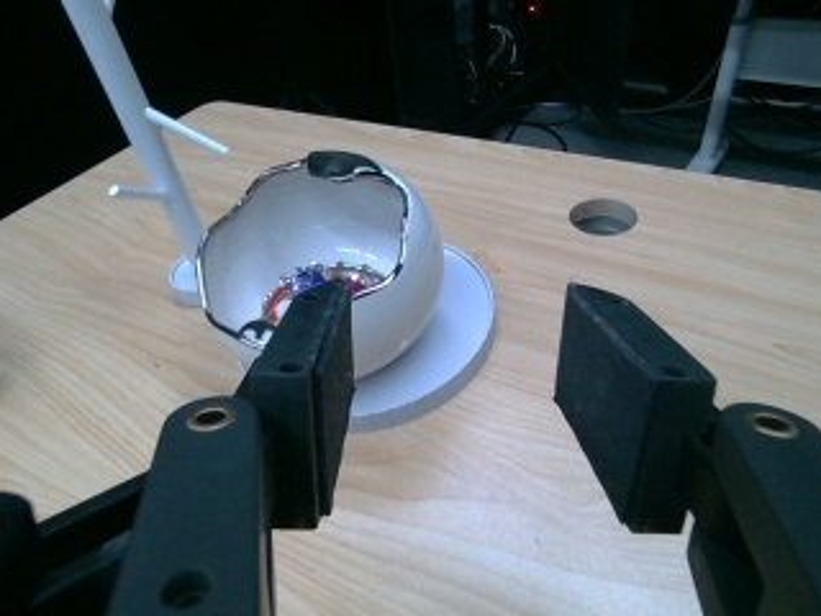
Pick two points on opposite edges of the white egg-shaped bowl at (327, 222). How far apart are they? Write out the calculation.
Physical span ≈ 13.8 cm
Edges: (199, 253), (442, 270)
Span in pixels = √((442 - 199)² + (270 - 253)²) = 244 px
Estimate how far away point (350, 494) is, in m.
0.28
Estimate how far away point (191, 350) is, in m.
0.38
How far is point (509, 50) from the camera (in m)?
1.84
